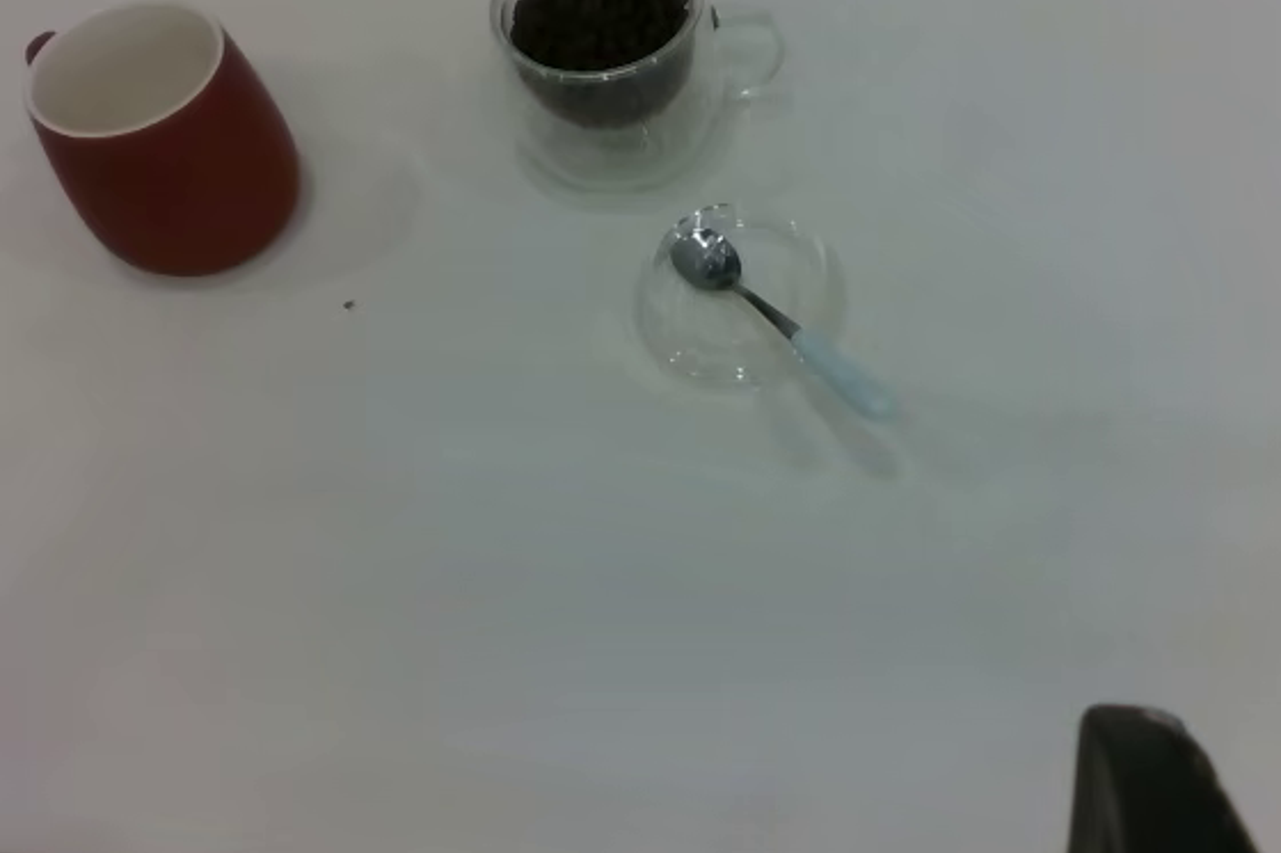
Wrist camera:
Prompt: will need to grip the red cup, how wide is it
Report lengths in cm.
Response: 9.0

